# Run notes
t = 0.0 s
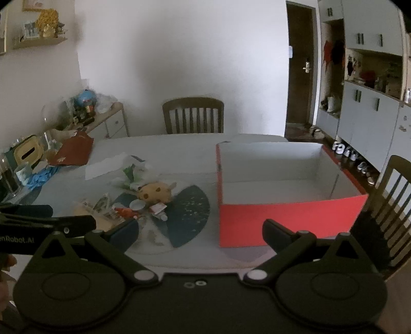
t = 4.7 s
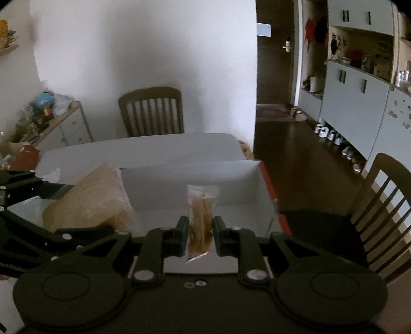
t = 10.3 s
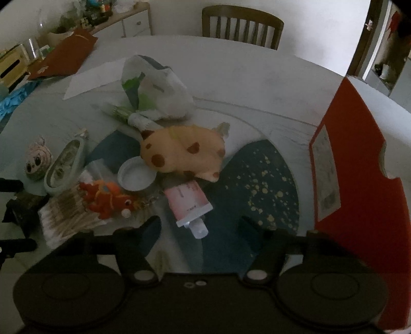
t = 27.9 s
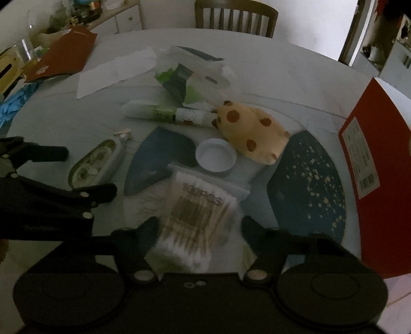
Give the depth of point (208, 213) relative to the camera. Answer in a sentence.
The depth is 14.0 centimetres.

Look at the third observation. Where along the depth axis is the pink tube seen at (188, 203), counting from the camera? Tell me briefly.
Around 14.6 centimetres.

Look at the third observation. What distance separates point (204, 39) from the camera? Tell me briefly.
Depth: 40.5 centimetres.

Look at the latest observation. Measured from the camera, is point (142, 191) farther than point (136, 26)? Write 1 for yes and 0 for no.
0

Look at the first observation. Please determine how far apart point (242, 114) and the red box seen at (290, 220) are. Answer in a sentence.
It comes to 123.8 centimetres.

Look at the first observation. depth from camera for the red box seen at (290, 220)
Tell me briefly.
Looks like 27.5 centimetres.

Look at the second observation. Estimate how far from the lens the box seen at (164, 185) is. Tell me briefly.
Looks like 35.1 centimetres.

